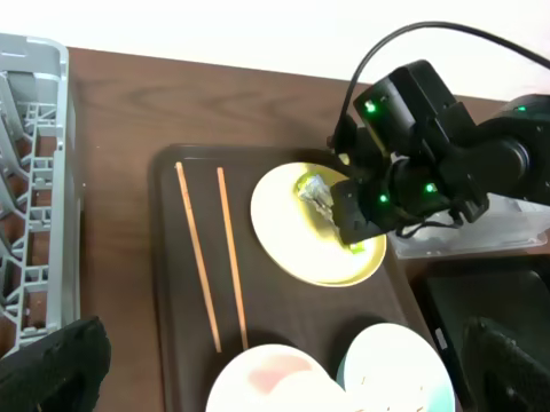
[request] Tell me the distance from the viewpoint to the round yellow plate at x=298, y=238.
[reply] 46.7 cm
[request] Sideways, where's the round yellow plate compared to the fingertips?
[reply] right 2.0 cm
